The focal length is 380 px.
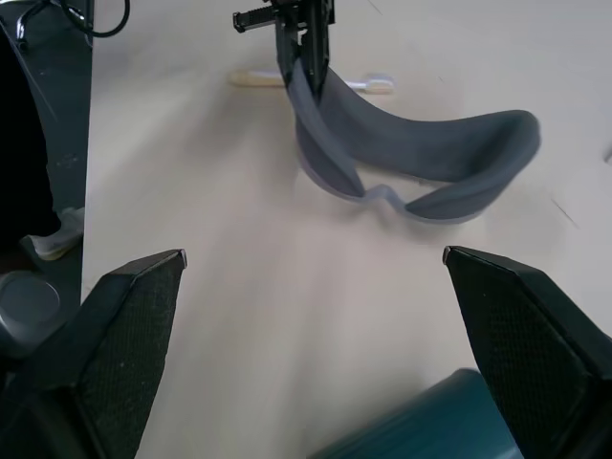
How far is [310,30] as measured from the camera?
0.27m

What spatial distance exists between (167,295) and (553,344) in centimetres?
7.8

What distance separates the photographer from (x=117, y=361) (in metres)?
0.06

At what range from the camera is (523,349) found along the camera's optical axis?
0.227ft

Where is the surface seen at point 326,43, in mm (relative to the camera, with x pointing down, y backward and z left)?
(-135, -274, -19)

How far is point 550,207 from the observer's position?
30.7cm

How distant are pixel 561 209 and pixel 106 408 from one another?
0.35 meters

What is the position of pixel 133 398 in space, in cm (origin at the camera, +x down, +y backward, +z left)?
(3.1, -6.8, 3.0)

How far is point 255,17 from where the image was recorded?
293 mm

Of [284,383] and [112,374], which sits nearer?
[112,374]

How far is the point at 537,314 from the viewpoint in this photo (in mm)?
66

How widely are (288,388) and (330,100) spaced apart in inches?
8.29

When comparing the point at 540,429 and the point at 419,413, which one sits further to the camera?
the point at 419,413

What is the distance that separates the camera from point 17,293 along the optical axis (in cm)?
36.1

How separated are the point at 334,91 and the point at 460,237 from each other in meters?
0.15

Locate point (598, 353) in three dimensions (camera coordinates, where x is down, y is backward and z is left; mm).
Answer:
(19, -58, -46)

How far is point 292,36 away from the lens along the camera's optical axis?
10.66 inches

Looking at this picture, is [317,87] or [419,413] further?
[317,87]

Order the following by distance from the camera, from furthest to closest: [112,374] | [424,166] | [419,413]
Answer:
1. [424,166]
2. [419,413]
3. [112,374]

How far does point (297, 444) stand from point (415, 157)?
229mm

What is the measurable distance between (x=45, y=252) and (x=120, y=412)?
1.10 metres

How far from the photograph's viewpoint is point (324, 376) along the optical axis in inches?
8.66

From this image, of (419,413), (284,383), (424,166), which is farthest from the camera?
(424,166)
